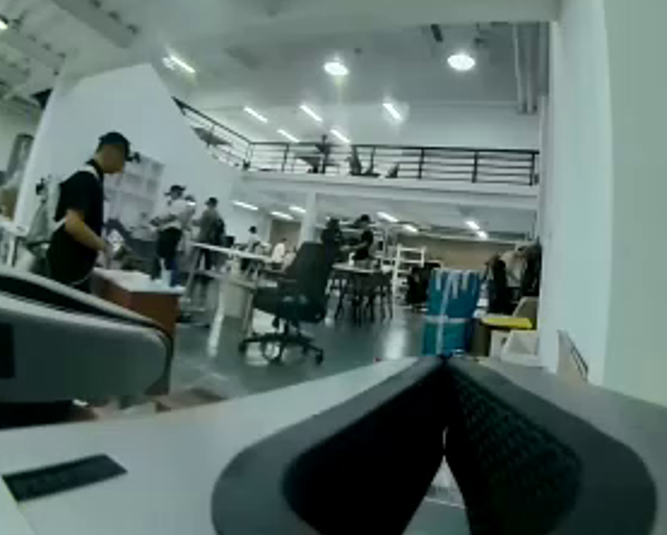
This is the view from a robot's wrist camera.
Give an estimate of the distance between point 465,343 and point 653,191.
1. 2.9m
2. 1.6m
Answer: 1. 2.9m
Is point 441,307 in excess of 1m from the lens?
1. Yes
2. No
Answer: 1. Yes
Camera-to-point 494,336 range?
1. 1.2m
2. 2.6m
3. 0.6m
Answer: 2. 2.6m
